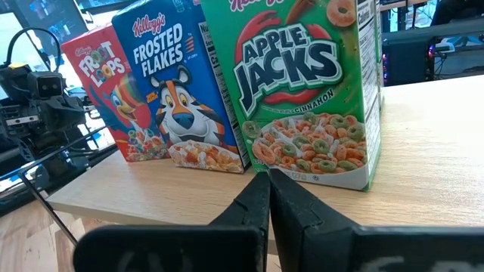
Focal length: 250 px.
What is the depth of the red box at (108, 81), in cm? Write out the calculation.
Actual size ≈ 12.0 cm
Opposite edges: (85, 33), (146, 160)
Size in pixels = √((146 - 85)² + (160 - 33)²) = 141 px
Distance = focal length · actual size / size in pixels = 250 · 12.0 / 141 = 21.3 cm
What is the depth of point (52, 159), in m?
0.60
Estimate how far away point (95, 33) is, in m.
0.19
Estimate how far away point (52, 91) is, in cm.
49.3
